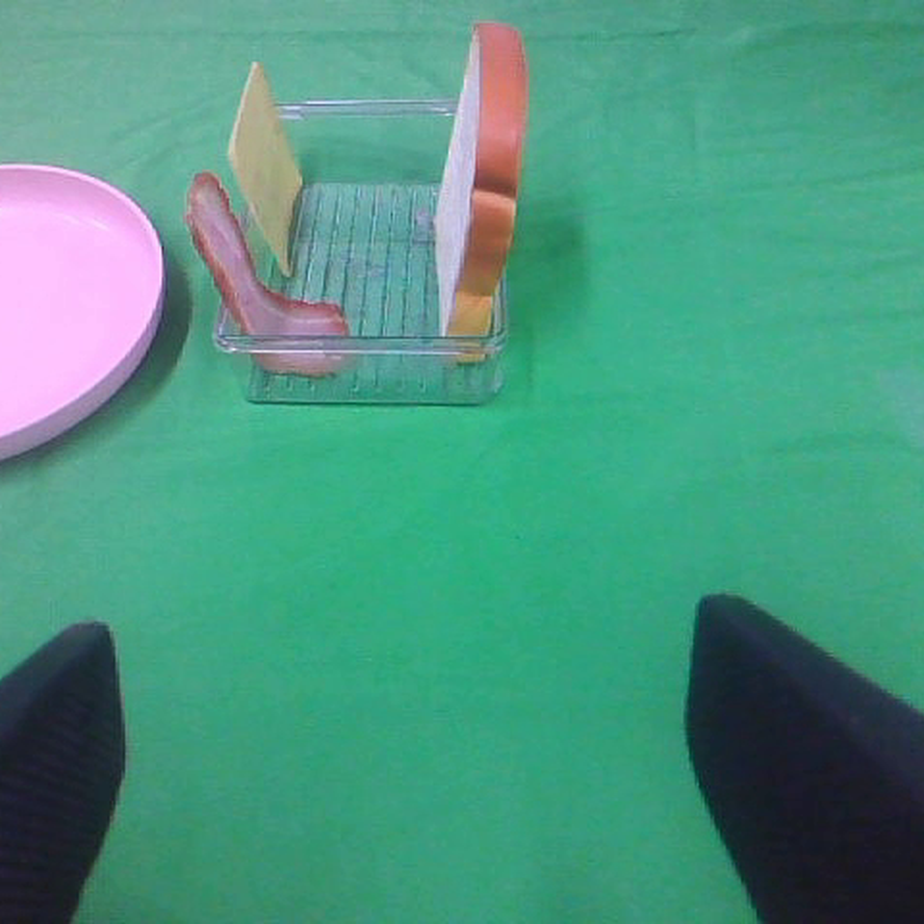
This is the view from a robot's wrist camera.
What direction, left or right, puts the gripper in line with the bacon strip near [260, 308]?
Left

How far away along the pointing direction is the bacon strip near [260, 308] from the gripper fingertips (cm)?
35.9 centimetres

